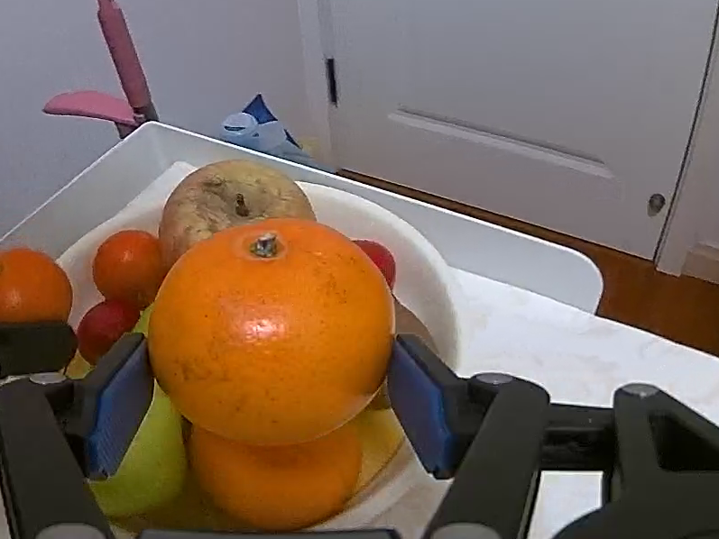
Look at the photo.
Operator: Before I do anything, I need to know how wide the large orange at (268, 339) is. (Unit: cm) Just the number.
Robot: 4.8
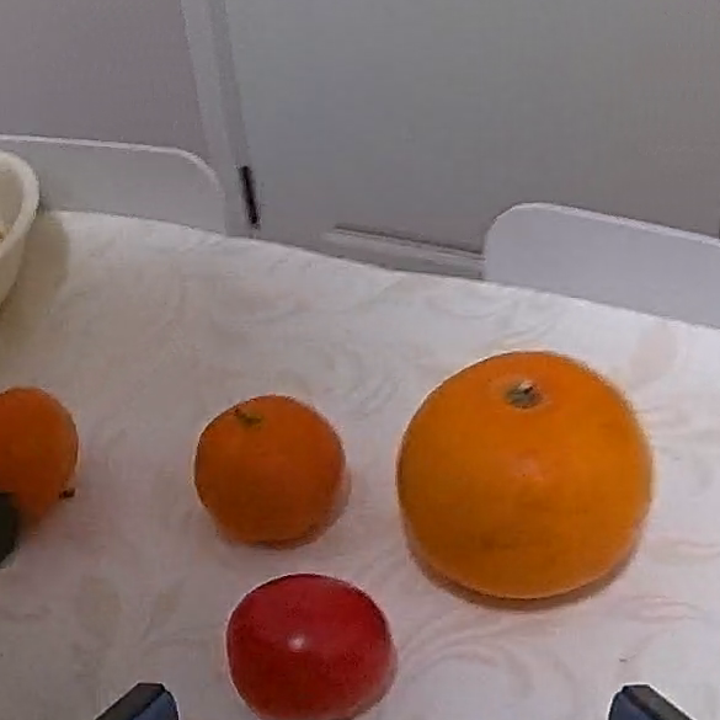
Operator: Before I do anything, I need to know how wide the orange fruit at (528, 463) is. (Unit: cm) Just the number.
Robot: 5.6
